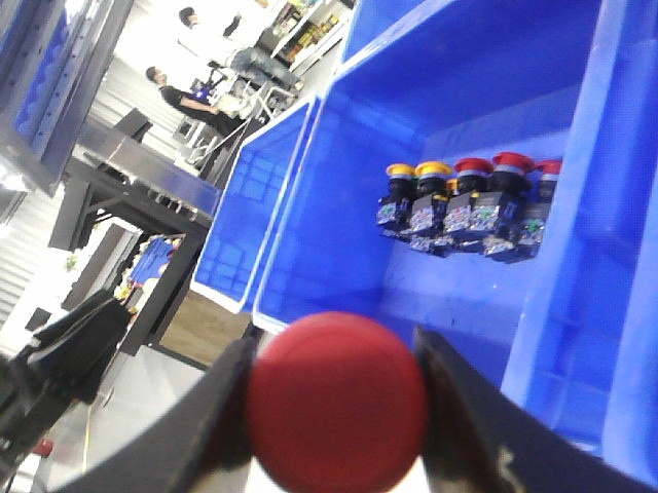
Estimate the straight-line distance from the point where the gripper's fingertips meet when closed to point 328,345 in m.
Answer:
0.020

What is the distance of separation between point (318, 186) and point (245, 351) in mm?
539

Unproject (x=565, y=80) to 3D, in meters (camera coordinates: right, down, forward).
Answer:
(0.224, -0.144, 0.477)

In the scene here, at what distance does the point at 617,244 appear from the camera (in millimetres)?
244

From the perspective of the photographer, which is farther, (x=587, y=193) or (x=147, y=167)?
(x=147, y=167)

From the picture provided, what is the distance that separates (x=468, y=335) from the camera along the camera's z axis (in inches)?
19.76

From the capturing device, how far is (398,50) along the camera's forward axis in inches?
20.48

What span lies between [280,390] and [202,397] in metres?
0.016

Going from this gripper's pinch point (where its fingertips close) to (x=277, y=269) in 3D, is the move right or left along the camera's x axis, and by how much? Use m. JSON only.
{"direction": "left", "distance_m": 0.062}

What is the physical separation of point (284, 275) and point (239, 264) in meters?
0.472

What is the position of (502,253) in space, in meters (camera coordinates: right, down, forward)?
(0.162, 0.017, 0.467)

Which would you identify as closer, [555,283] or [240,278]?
[555,283]

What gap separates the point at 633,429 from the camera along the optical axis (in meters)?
0.177

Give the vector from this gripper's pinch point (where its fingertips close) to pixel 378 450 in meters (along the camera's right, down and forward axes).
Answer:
(0.007, 0.008, -0.023)

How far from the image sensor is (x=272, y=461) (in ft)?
0.306

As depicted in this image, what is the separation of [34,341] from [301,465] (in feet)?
1.124

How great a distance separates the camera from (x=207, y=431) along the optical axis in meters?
0.077

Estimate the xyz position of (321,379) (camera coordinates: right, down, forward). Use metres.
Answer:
(-0.001, 0.028, 0.097)

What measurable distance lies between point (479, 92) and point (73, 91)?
749 mm

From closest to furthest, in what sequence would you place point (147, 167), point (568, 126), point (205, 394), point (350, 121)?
1. point (205, 394)
2. point (568, 126)
3. point (350, 121)
4. point (147, 167)

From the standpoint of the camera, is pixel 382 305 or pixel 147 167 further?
pixel 147 167

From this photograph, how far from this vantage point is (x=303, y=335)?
0.329 ft

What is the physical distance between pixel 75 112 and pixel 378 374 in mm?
996

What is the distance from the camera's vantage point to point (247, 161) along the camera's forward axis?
3.534 ft

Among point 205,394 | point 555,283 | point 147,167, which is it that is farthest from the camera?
point 147,167

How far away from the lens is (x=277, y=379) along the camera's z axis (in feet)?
0.317

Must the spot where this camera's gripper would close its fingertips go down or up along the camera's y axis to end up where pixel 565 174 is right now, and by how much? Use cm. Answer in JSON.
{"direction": "up", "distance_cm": 6.2}
